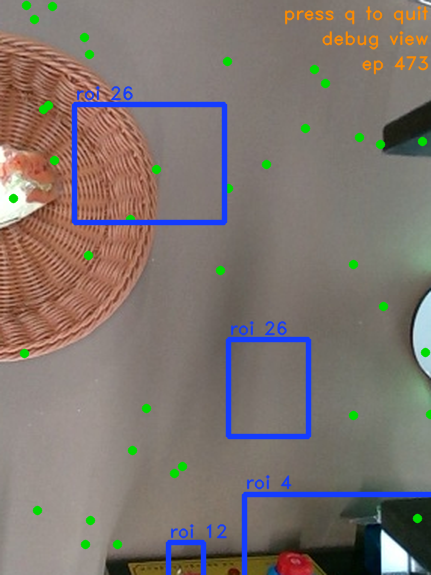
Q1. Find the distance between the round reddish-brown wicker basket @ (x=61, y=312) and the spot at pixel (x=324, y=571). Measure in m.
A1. Roughly 0.442m.

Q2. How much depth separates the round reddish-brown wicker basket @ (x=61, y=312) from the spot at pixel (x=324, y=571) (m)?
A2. Roughly 0.126m.

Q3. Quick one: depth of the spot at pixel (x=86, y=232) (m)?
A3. Roughly 0.592m.

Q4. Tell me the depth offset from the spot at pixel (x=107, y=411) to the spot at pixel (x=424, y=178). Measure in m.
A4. Roughly 0.111m.

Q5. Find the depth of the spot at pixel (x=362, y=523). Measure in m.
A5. Roughly 0.756m.

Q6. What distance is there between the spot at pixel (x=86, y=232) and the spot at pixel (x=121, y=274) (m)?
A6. Roughly 0.059m.

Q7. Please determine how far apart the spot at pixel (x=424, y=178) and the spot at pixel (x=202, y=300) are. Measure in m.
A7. Roughly 0.332m.

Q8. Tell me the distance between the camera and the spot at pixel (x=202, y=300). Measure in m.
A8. Roughly 0.660m.

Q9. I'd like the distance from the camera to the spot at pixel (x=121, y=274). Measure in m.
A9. Roughly 0.578m.

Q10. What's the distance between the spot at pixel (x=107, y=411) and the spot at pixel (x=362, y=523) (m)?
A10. Roughly 0.369m.

